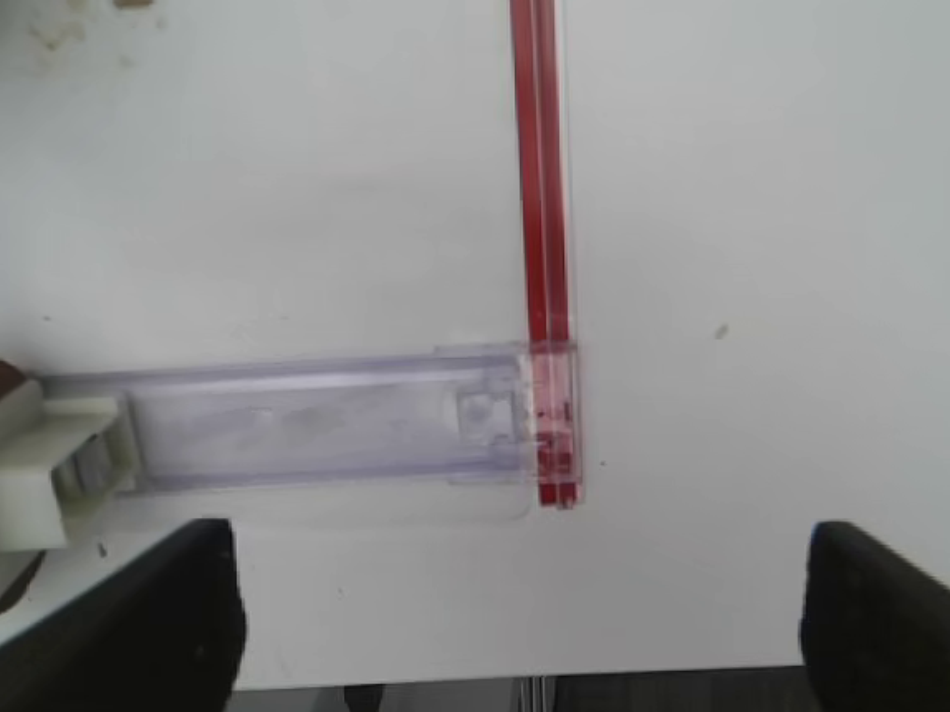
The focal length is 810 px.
[INFO] depth of the red strip near x=555, y=240: 20.0 centimeters.
[INFO] TCP correction for the red strip near x=555, y=240: Right 0.8 centimeters / up 2.8 centimeters.
